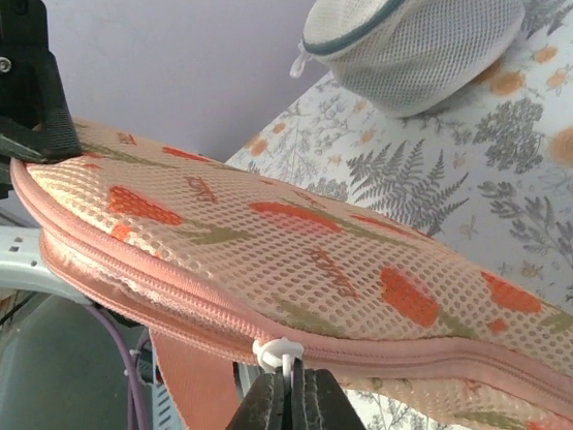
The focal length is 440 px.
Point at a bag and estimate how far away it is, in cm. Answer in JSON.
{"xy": [404, 40], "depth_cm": 38.8}
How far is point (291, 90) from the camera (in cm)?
66.8
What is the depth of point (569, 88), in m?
0.368
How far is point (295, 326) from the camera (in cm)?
11.0
